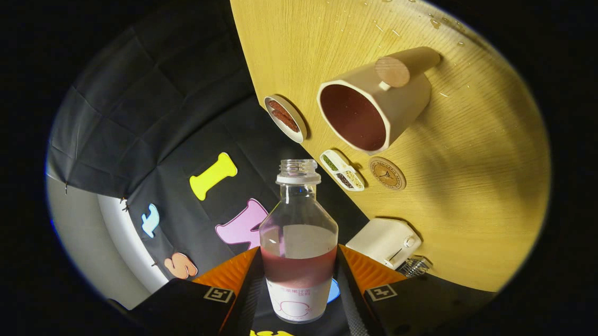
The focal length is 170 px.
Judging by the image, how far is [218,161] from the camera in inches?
34.16

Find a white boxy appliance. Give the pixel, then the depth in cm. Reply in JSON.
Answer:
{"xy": [384, 241], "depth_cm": 37.1}

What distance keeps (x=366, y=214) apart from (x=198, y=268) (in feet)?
3.111

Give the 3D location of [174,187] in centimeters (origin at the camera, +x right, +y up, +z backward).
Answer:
(-76.1, -11.9, -85.6)

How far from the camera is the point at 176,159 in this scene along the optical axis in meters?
0.911

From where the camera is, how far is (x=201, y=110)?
2.841 feet

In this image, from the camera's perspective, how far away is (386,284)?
0.212ft

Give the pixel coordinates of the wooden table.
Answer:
[477,202]

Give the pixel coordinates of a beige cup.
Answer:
(376, 105)

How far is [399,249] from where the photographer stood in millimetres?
342

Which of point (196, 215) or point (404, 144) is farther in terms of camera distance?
point (196, 215)

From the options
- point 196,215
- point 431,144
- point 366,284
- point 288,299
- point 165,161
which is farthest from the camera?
point 165,161

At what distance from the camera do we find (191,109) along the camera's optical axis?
81.6 centimetres

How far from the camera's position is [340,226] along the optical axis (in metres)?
0.701

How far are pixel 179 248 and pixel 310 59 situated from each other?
1163 mm

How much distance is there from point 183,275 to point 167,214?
461mm

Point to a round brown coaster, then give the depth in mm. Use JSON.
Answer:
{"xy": [386, 173], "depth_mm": 347}

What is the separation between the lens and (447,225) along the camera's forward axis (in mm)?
253

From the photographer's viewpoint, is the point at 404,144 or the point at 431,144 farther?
the point at 404,144

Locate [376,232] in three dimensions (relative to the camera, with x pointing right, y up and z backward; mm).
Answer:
(225, -210, -435)

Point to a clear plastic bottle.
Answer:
[298,234]

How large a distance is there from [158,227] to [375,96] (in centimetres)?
128.4
